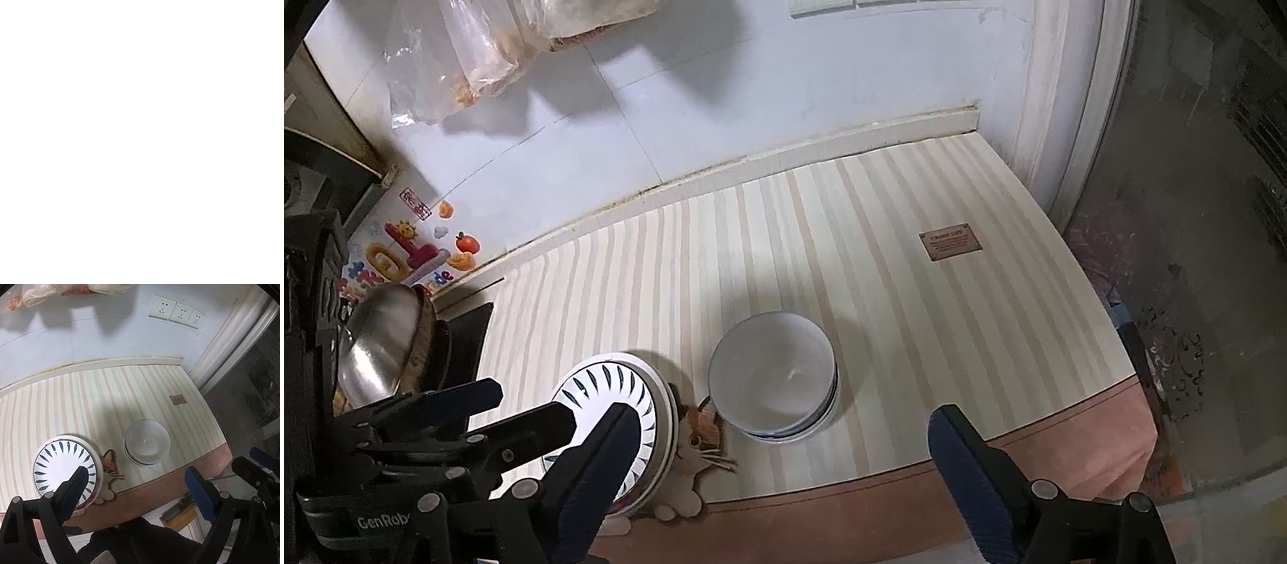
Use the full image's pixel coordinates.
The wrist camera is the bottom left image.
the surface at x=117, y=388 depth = 18.5 in
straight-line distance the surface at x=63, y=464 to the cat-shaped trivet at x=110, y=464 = 5.3 in
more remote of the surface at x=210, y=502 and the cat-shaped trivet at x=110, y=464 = the cat-shaped trivet at x=110, y=464
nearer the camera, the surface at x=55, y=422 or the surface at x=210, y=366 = the surface at x=55, y=422
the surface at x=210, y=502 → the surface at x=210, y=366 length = 25.1 in
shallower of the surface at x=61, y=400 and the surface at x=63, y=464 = the surface at x=63, y=464
